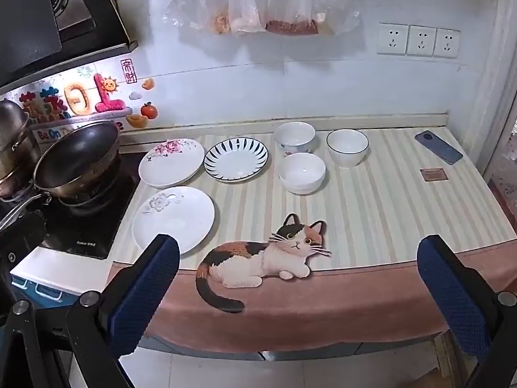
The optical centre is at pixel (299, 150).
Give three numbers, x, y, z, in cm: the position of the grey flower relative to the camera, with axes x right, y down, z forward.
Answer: (-34.8, 12.2, 66.4)
